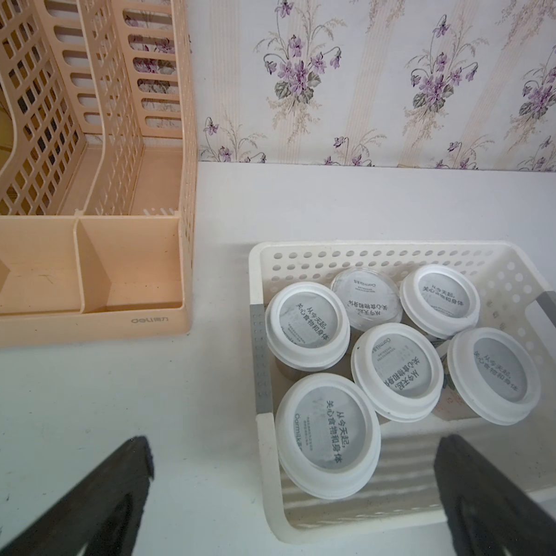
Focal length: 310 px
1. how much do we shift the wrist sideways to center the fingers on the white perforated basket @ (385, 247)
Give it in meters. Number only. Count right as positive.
0.092
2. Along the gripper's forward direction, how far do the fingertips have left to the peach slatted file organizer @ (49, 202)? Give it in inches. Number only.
11.8
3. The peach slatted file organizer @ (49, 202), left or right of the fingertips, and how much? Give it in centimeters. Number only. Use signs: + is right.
-28.8
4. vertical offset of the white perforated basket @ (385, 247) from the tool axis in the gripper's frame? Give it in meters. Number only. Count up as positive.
-0.033
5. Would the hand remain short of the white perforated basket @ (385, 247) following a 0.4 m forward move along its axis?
no
